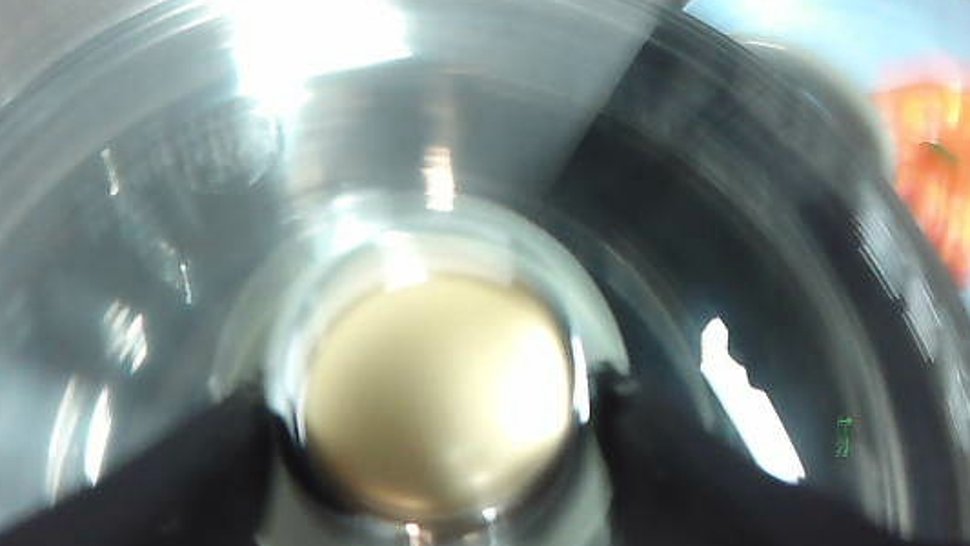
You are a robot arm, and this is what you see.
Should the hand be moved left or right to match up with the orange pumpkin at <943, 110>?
Right.
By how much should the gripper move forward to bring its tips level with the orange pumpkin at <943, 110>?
0.183 m.
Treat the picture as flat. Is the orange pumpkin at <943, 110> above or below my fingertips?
Above.
